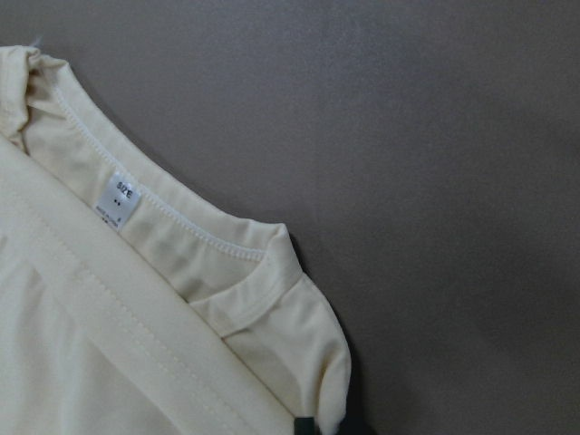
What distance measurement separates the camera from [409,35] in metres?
0.160

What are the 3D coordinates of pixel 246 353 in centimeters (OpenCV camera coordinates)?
(-1.8, 5.6, 17.1)

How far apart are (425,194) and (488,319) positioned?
48 mm

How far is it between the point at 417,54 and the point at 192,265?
12.4 cm

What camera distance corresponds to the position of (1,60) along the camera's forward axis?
224 millimetres

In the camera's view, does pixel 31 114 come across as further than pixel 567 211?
Yes

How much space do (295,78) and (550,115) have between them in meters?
0.095

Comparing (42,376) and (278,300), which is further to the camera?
(42,376)

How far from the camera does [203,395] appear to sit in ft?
0.547

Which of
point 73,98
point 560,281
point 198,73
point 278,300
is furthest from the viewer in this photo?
point 73,98

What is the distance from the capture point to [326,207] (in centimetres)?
16.6

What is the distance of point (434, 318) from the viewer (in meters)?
0.150

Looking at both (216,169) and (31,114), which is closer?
(216,169)

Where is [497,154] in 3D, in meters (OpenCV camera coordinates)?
(0.073, -0.022, 0.147)

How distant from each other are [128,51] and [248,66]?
0.219ft

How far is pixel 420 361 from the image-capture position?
0.492ft

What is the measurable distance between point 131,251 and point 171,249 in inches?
0.80

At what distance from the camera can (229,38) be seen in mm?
186

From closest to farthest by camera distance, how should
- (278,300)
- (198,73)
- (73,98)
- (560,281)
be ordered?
1. (560,281)
2. (278,300)
3. (198,73)
4. (73,98)

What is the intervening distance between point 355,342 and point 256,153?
8.6 cm

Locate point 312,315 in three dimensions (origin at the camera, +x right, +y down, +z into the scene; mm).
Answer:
(8, 39, 163)

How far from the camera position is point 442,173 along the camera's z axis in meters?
0.153

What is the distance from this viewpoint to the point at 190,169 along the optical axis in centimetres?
18.8
